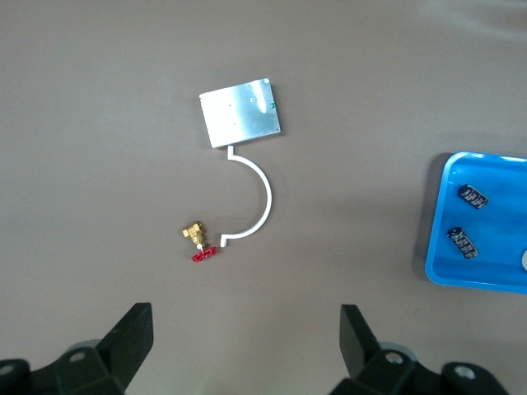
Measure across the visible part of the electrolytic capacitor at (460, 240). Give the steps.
True size ≈ 6.9 cm
Edges: (452, 228), (473, 257)
Size in pixels = √((473 - 452)² + (257 - 228)²) = 36 px
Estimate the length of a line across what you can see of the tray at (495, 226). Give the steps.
True size ≈ 26.2 cm
Edges: (475, 287), (489, 154)
Size in pixels = √((489 - 475)² + (287 - 154)²) = 134 px
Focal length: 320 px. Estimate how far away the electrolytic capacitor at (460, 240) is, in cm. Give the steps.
Distance = focal length × true size / size in pixels = 320 × 6.9 / 36 = 61.3 cm
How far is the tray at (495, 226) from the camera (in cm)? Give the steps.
Distance = focal length × true size / size in pixels = 320 × 26.2 / 134 = 62.6 cm
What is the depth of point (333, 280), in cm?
66.0
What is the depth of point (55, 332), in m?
0.68
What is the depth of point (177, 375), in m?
0.69
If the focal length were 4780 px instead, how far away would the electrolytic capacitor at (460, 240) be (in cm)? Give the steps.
Distance = focal length × true size / size in pixels = 4780 × 6.9 / 36 = 916.2 cm
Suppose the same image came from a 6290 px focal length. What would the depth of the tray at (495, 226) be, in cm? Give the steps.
Distance = focal length × true size / size in pixels = 6290 × 26.2 / 134 = 1229.8 cm
